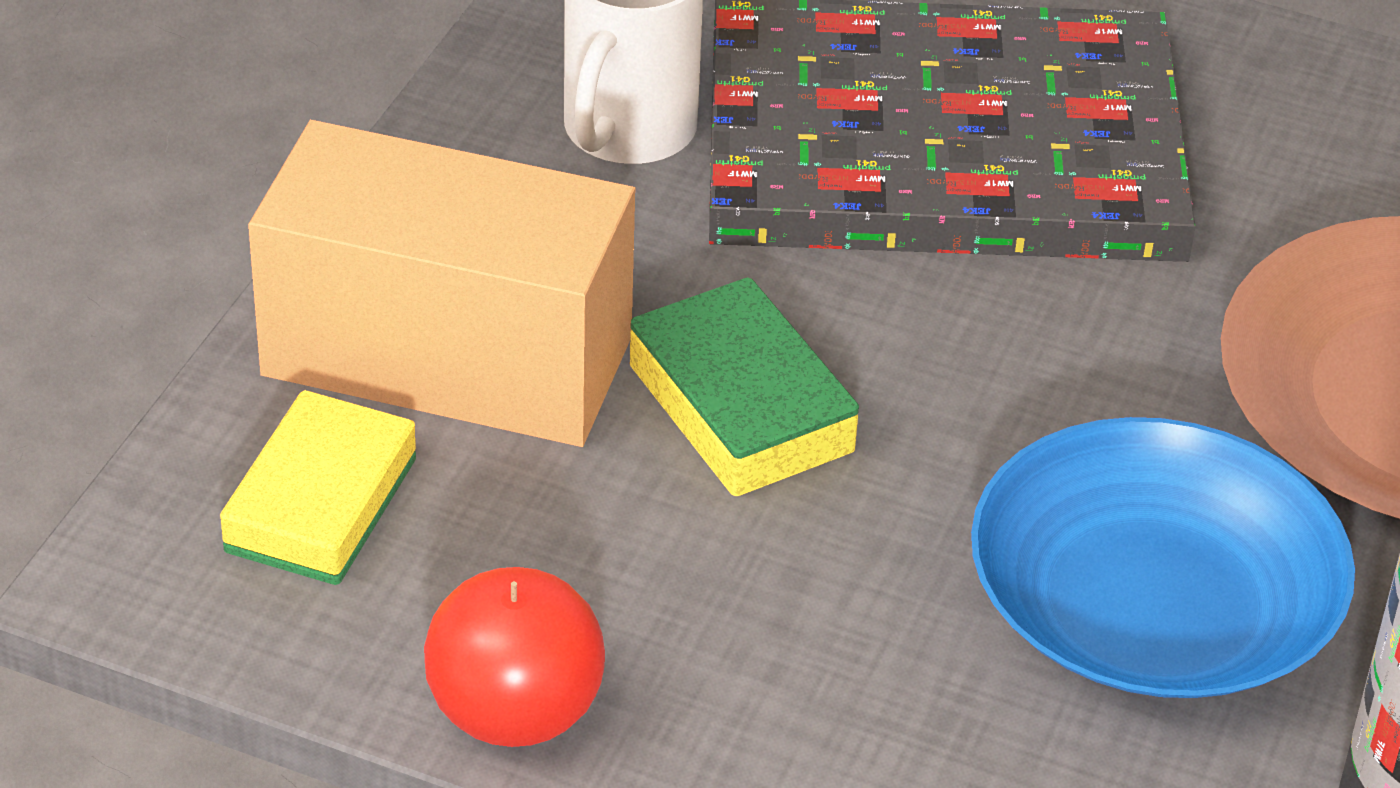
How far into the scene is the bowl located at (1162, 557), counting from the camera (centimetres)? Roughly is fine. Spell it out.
one hundred fifty-four centimetres
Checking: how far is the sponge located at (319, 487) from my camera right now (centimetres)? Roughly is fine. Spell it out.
one hundred fifty-two centimetres
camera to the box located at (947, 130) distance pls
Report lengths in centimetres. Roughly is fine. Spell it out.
one hundred seventy-three centimetres
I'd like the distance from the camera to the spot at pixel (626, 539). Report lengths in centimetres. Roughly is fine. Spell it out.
one hundred fifty-four centimetres
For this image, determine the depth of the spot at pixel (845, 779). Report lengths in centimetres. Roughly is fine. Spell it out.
one hundred forty-four centimetres
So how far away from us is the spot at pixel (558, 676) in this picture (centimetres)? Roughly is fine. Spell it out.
one hundred forty-one centimetres
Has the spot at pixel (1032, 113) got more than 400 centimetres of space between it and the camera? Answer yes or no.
no
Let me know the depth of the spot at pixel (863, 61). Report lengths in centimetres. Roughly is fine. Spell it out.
one hundred seventy-seven centimetres
